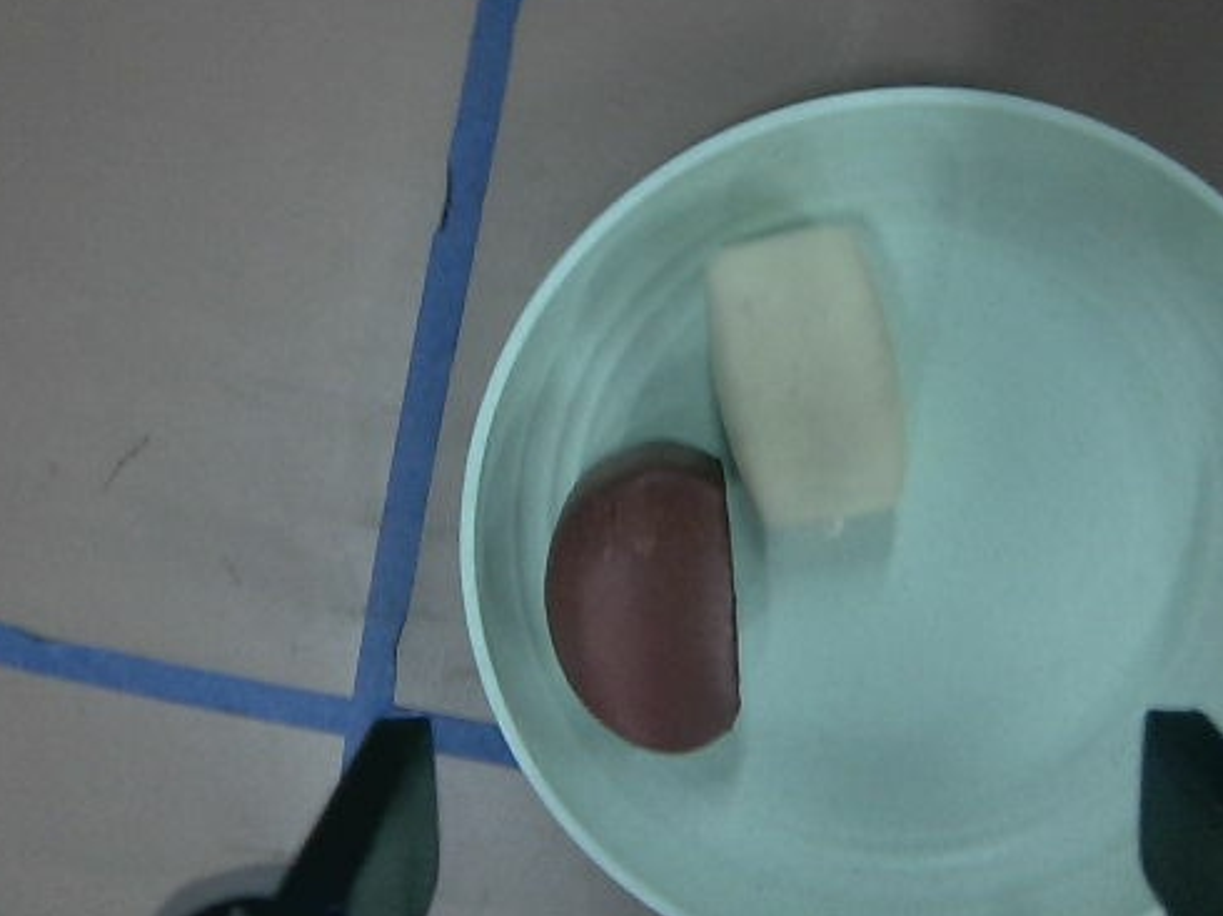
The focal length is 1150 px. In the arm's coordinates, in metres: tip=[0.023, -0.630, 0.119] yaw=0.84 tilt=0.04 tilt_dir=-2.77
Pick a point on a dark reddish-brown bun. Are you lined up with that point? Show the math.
Dark reddish-brown bun: pixel (647, 600)
Where the gripper would land: (758, 524)
Offset right in the picture ≈ -0.024 m
Offset up in the picture ≈ -0.005 m
Picture right, in the arm's axes = (cos(yaw), sin(yaw)) = (cos(0.84), sin(0.84)) = (0.667, 0.745)
Picture up, in the arm's axes = (-sin(yaw), cos(yaw)) = (-0.745, 0.667)
Move = offset right × picture right + offset up × picture up = -0.024 × (0.667, 0.745) + (-0.005) × (-0.745, 0.667) = (-0.012, -0.021) m
New position = tip + move = (0.023, -0.630) + (-0.012, -0.021) = (0.011, -0.651) m
Distance to move = √((-0.012)² + (-0.021)²) = 0.024 m
Lined up (within 0.02 m)? 0.024 ≥ 0.02, so no
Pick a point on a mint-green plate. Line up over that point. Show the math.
Mint-green plate: pixel (1081, 547)
Where the gripper would land: (758, 524)
Offset right in the picture ≈ 0.076 m
Offset up in the picture ≈ -0.006 m
Picture right, in the arm's axes = (cos(yaw), sin(yaw)) = (cos(0.84), sin(0.84)) = (0.667, 0.745)
Picture up, in the arm's axes = (-sin(yaw), cos(yaw)) = (-0.745, 0.667)
Move = offset right × picture right + offset up × picture up = 0.076 × (0.667, 0.745) + (-0.006) × (-0.745, 0.667) = (0.055, 0.053) m
New position = tip + move = (0.023, -0.630) + (0.055, 0.053) = (0.078, -0.577) m
Distance to move = √(0.055² + 0.053²) = 0.076 m
Lined up to begin with (within 0.02 m)? 0.076 ≥ 0.02, so no
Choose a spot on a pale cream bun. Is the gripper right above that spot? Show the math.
Pale cream bun: pixel (812, 373)
Where the gripper would land: (758, 524)
Offset right in the picture ≈ 0.012 m
Offset up in the picture ≈ 0.038 m
Picture right, in the arm's axes = (cos(yaw), sin(yaw)) = (cos(0.84), sin(0.84)) = (0.667, 0.745)
Picture up, in the arm's axes = (-sin(yaw), cos(yaw)) = (-0.745, 0.667)
Move = offset right × picture right + offset up × picture up = 0.012 × (0.667, 0.745) + 0.038 × (-0.745, 0.667) = (-0.020, 0.034) m
New position = tip + move = (0.023, -0.630) + (-0.020, 0.034) = (0.003, -0.596) m
Distance to move = √((-0.020)² + 0.034²) = 0.039 m
Lined up (within 0.02 m)? 0.039 ≥ 0.02, so no
